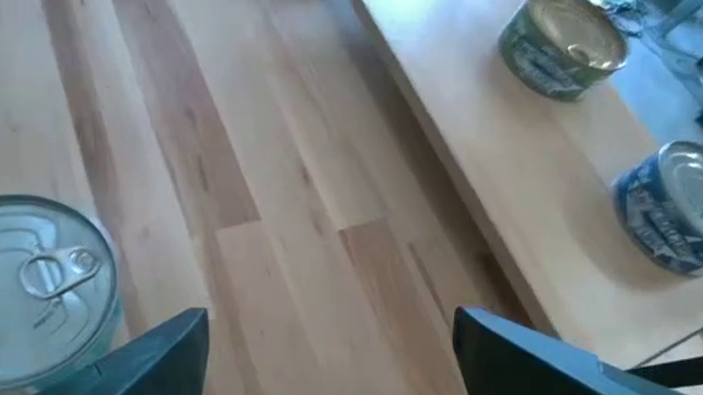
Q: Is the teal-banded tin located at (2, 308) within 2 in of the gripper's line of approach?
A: No.
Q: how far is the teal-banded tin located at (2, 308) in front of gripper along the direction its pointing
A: The approach-axis offset between the TCP and the teal-banded tin located at (2, 308) is 65 mm.
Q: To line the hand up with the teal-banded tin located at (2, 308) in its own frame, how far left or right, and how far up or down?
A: Aligning the claw with the teal-banded tin located at (2, 308) in the tool frame takes 131 mm left and 31 mm down.
